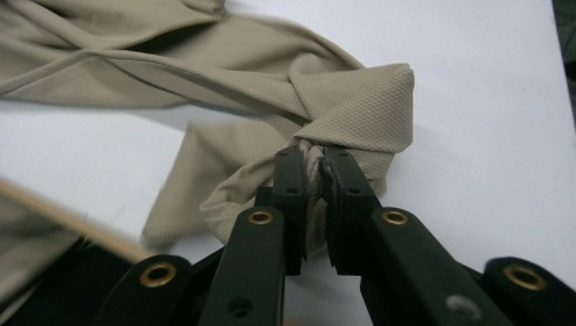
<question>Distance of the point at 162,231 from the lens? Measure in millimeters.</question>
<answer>Maybe 108 millimeters.</answer>
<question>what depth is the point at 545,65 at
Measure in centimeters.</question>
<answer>I'd estimate 19.0 centimeters.</answer>
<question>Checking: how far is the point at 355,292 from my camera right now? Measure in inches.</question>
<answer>4.7 inches or so.</answer>
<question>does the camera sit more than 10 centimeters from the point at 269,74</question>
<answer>yep</answer>
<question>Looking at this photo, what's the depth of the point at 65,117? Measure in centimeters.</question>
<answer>Its depth is about 17.4 centimeters.</answer>
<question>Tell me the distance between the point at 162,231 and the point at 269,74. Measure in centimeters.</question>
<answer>roughly 9.8 centimeters</answer>
